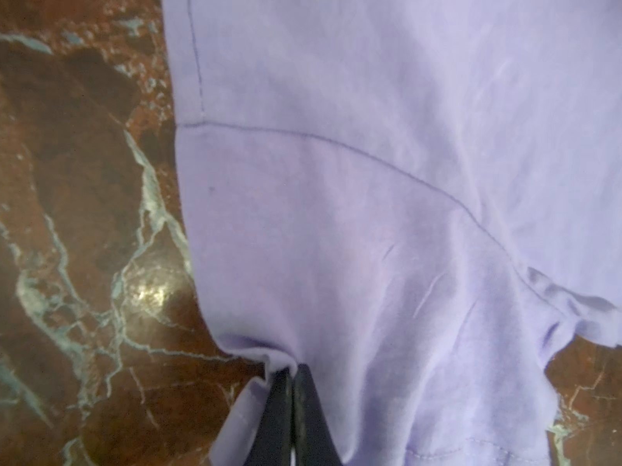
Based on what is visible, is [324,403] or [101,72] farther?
[324,403]

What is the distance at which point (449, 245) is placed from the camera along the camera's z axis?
0.340 ft

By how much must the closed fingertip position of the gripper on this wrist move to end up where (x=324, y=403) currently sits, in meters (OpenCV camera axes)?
(0.012, 0.009, 0.005)

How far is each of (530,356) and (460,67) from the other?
0.369 ft

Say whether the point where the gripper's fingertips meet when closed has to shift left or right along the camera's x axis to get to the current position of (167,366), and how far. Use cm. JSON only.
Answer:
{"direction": "left", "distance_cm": 4.1}

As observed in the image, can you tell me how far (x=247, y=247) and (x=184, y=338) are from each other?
0.117 feet

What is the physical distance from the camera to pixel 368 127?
9.1 cm

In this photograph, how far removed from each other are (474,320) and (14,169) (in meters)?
0.17

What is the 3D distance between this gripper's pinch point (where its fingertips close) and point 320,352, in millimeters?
15

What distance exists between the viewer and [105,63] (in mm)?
70

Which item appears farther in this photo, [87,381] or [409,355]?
[409,355]

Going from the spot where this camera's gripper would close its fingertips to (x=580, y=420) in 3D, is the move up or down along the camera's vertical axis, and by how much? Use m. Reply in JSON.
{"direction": "down", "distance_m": 0.038}

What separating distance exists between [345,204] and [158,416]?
0.09 m

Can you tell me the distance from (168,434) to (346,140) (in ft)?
0.37

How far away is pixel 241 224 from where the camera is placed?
0.09 metres

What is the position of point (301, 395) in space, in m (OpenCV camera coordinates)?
(-0.003, 0.044, 0.077)

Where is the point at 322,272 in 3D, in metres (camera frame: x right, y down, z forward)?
(0.004, 0.013, 0.093)

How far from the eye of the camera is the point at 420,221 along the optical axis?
0.329 feet

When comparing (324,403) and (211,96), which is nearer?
(211,96)

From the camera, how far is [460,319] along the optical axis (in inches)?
4.32

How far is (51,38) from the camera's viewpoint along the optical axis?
0.07 metres

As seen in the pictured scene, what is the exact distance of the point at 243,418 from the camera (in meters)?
0.09

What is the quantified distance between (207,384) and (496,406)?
12.1 centimetres

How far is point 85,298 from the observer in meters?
0.08

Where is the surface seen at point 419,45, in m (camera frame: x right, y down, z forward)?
(0.036, -0.059, 0.091)
